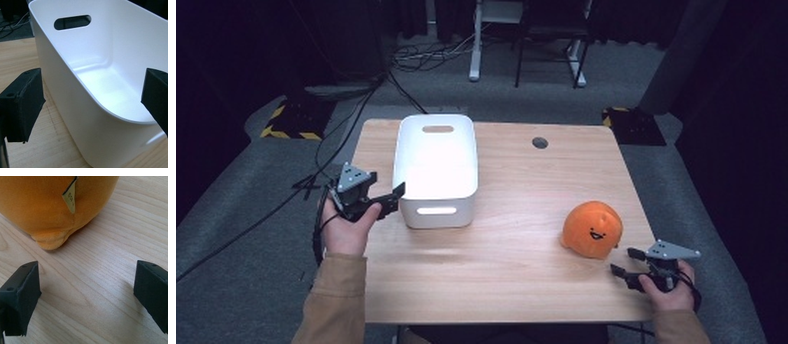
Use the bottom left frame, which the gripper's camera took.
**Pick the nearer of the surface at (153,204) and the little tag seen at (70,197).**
The little tag seen at (70,197) is nearer the lens.

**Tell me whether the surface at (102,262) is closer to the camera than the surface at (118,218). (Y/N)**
Y

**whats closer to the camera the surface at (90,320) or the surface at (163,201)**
the surface at (90,320)

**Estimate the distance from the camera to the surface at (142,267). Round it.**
8 cm, roughly.

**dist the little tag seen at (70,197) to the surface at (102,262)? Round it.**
It comes to 6 cm.

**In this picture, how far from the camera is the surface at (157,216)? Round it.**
Around 15 cm.

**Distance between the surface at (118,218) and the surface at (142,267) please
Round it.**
It comes to 7 cm.

